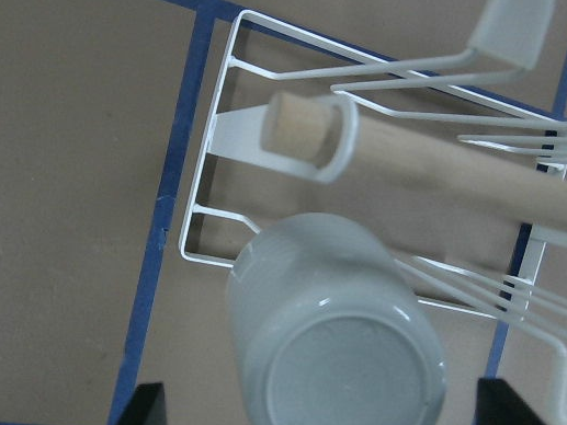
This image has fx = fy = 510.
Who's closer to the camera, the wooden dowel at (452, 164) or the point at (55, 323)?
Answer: wooden dowel at (452, 164)
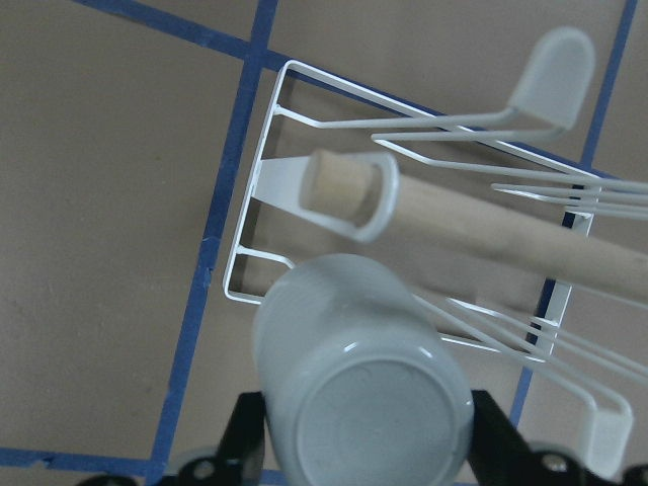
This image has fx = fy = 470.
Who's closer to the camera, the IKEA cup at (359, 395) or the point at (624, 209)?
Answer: IKEA cup at (359, 395)
